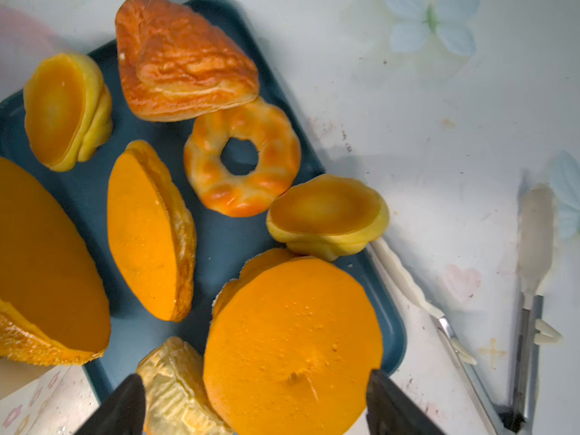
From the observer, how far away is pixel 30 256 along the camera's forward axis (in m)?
0.189

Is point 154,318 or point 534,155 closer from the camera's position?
point 154,318

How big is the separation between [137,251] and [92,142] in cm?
9.9

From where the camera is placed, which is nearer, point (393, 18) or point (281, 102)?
point (281, 102)

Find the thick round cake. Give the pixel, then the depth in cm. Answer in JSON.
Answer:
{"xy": [291, 350], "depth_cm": 18.3}

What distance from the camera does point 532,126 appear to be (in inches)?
13.04

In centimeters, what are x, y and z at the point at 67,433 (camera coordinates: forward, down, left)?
(23.7, 18.7, 20.7)

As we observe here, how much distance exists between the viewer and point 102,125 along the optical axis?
22.9 cm

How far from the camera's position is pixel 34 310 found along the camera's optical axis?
0.573 feet

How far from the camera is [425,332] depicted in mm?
295

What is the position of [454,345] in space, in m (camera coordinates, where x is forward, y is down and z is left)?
(0.272, 0.105, -0.140)

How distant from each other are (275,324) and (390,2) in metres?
0.328

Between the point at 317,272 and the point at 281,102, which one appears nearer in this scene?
the point at 317,272

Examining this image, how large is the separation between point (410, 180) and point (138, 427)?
29.4cm

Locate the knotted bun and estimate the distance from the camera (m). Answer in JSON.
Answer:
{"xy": [180, 401], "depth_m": 0.176}

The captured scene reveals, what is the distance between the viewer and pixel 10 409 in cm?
16.9

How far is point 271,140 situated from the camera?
0.259 metres

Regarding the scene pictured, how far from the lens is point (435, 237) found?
30.6 cm

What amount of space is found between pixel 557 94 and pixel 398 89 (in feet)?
0.535
